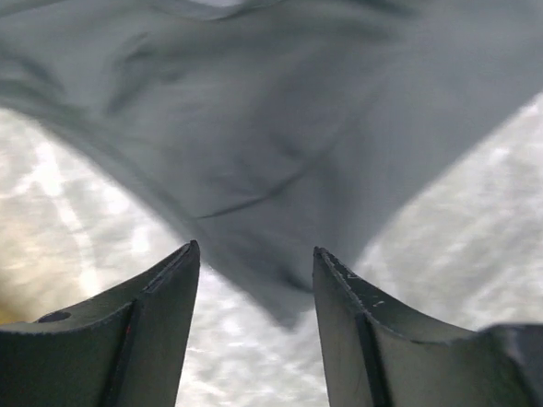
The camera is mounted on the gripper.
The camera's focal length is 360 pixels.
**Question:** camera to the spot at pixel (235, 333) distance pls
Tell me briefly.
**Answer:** Approximately 22.6 centimetres.

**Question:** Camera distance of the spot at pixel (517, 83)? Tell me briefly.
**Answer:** Approximately 18.9 centimetres.

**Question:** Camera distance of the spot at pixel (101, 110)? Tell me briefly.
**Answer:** Around 17.7 centimetres.

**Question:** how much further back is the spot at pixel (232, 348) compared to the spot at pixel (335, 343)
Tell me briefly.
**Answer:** It's 13.3 centimetres deeper.

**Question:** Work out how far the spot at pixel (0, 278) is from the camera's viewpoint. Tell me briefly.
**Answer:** Maybe 20.1 centimetres.

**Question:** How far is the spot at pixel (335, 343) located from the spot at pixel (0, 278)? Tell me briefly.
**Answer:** Estimated: 20.1 centimetres.

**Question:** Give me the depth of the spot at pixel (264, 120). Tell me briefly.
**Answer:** That's 18.5 centimetres.

